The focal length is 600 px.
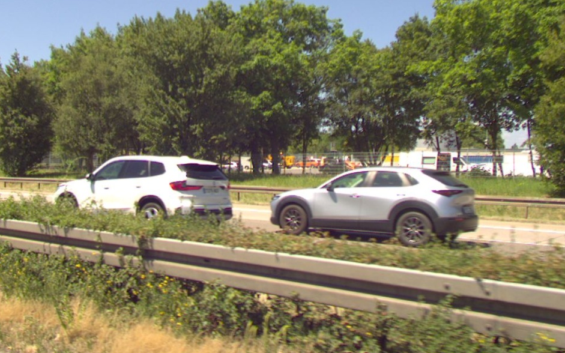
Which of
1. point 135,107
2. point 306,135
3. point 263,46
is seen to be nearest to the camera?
point 135,107

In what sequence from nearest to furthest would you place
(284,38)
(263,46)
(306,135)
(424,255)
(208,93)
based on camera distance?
(424,255)
(208,93)
(263,46)
(284,38)
(306,135)

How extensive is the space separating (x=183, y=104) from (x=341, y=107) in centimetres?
2221

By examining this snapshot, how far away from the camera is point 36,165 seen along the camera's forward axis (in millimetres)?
45234

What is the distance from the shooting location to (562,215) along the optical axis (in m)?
10.4

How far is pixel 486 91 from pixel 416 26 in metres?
9.76

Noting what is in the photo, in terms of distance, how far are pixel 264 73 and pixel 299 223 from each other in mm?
34107

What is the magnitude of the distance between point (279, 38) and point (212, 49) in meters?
9.07

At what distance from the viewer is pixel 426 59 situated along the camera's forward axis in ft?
149

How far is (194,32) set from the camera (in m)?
34.6

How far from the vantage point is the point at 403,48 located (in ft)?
154

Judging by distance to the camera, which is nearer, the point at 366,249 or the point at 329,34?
the point at 366,249

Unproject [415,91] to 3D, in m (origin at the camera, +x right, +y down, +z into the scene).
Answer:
(10.85, -6.91, 51.54)

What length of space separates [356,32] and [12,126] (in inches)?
1043

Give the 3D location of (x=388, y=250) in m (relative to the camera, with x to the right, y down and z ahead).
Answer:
(1.88, 1.29, 11.31)

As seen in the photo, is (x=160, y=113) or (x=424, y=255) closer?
(x=424, y=255)

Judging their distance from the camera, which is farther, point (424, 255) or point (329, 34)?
point (329, 34)

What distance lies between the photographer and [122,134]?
41.1 m

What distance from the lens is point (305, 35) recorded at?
44.4 meters

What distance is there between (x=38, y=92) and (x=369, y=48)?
24898mm

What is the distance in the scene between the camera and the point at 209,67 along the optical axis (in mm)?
33680

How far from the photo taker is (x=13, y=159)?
43.3 m

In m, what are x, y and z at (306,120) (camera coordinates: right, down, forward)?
(2.01, -4.75, 52.87)
